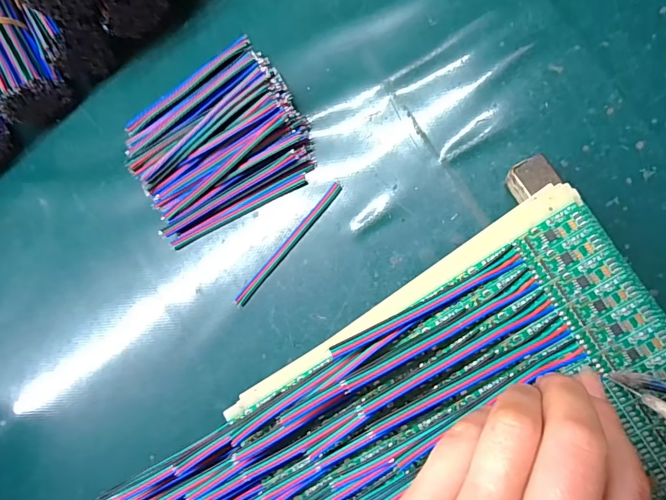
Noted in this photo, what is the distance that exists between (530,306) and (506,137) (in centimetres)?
10.5

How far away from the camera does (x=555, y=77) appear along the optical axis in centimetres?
23.0

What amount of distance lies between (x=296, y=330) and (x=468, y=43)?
0.194 meters

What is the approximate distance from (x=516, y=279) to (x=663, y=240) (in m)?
0.098

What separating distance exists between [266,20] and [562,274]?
230mm

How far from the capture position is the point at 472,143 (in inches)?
9.44

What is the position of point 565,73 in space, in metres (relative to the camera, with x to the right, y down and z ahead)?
(0.127, -0.095, 0.228)

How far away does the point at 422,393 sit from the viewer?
0.627 feet

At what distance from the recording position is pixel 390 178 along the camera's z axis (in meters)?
0.251

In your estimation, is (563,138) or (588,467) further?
(563,138)

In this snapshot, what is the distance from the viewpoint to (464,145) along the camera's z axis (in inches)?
9.47

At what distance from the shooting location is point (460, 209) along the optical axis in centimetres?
23.8

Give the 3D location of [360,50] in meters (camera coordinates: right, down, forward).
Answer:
(0.018, -0.118, 0.262)

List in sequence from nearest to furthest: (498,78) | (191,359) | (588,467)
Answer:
1. (588,467)
2. (498,78)
3. (191,359)

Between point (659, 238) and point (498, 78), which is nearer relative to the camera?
point (659, 238)

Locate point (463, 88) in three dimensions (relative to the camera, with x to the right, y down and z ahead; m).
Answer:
(0.076, -0.092, 0.245)

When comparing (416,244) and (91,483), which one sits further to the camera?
(91,483)

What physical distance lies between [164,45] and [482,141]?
0.701 feet

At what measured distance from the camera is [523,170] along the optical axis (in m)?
0.205

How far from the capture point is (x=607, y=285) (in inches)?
6.70

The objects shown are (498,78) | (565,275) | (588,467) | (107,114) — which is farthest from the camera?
(107,114)

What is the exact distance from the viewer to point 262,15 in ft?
0.921

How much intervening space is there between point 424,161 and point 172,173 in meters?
0.150
